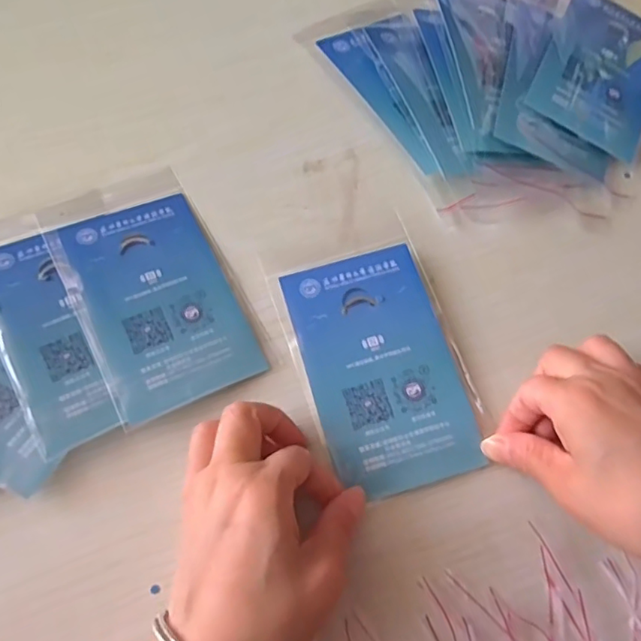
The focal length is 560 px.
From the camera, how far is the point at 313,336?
1.052 ft

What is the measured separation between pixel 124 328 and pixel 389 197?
18.0 centimetres

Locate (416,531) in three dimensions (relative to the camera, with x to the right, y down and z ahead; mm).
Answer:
(49, 107, 286)

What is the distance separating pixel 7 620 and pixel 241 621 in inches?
5.39

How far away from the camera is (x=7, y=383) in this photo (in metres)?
0.305

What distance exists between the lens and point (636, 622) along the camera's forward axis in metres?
0.264

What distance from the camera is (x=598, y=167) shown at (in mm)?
361

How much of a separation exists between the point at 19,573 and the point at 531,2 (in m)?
0.489

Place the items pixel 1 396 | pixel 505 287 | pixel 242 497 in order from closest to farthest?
pixel 242 497 → pixel 1 396 → pixel 505 287

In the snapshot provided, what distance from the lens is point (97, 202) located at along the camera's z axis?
36.3 cm

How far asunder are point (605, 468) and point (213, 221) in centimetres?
25.8

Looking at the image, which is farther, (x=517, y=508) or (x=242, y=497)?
(x=517, y=508)

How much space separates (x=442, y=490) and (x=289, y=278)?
0.147 m

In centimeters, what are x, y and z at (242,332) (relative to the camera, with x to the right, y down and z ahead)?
(-4.6, 0.7, 32.8)

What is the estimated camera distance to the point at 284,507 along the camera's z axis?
0.792ft

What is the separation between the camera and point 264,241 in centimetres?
35.2

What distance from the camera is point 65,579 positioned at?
28.3cm

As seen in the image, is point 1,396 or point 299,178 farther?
point 299,178

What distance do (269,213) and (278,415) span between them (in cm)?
13.6

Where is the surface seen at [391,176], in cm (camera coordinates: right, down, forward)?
(4.6, -9.3, 36.4)

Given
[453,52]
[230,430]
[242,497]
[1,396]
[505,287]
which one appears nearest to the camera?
[242,497]

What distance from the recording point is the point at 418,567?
278 millimetres

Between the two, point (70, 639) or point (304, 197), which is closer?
point (70, 639)
